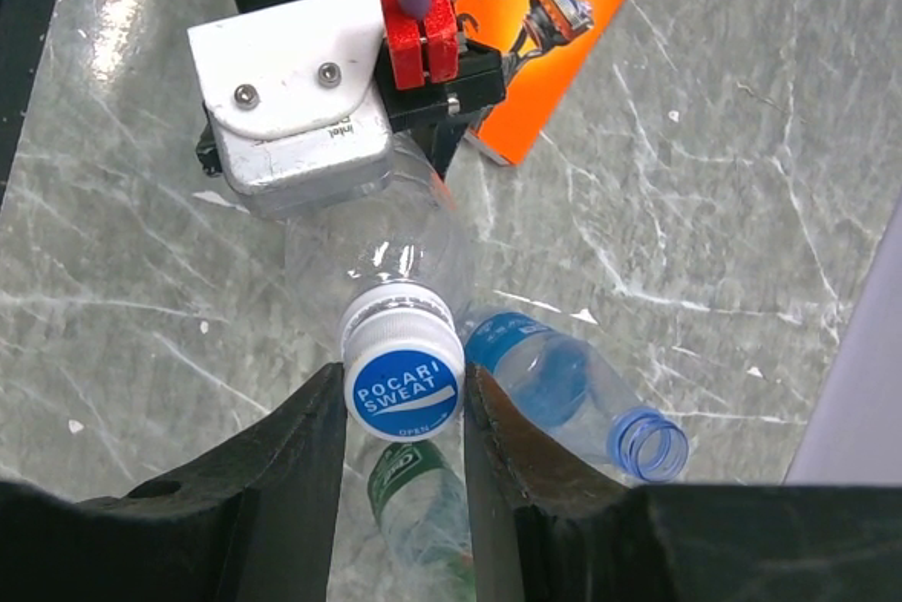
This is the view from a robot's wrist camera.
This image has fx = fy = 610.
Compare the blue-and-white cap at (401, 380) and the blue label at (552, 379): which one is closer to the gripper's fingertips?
the blue-and-white cap
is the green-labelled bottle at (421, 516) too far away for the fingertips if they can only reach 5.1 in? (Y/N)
Y
